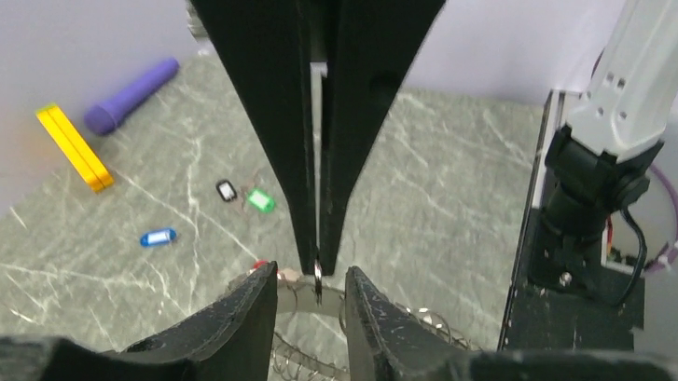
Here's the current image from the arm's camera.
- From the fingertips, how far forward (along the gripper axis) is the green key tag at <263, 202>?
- 0.296 metres
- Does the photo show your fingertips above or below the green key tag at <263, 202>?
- below
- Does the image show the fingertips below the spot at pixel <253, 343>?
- no
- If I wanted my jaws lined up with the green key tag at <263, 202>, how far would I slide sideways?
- left by 0.085 metres
